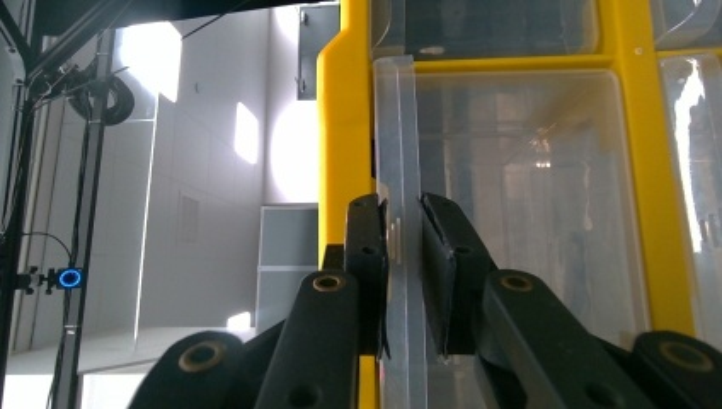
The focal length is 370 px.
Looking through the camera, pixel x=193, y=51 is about 2.77 metres away.
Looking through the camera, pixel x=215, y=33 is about 3.04 metres away.
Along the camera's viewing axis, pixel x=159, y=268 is 2.41 metres out.
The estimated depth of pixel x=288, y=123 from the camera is 3.88 metres.
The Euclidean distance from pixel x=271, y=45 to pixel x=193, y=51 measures 1.32 metres.
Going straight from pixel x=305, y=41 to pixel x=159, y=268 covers 2.59 metres.
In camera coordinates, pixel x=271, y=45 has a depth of 3.93 metres.
